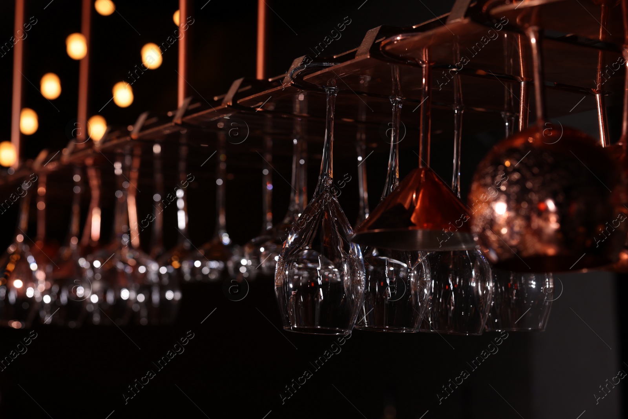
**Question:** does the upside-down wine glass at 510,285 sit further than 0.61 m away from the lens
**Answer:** Yes

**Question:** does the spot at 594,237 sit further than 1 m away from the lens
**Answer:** No

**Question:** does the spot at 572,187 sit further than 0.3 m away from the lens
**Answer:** Yes

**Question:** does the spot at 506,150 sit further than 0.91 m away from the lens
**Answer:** No

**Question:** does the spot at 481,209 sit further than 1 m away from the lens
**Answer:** No

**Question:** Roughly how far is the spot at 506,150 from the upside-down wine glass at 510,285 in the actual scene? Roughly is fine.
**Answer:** 25 cm

